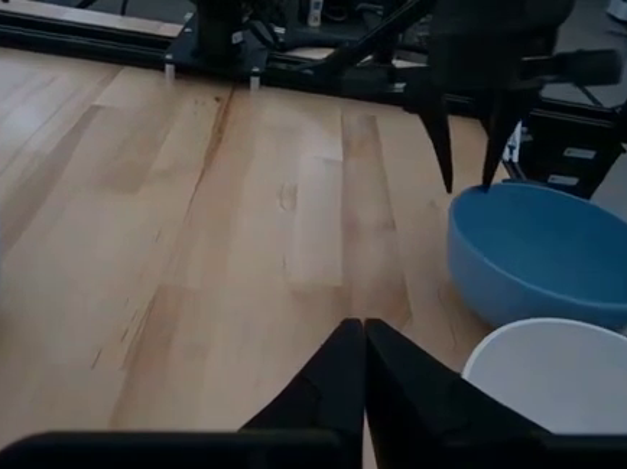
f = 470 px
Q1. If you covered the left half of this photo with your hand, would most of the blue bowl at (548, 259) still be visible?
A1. yes

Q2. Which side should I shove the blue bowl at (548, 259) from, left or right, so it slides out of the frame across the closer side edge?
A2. left

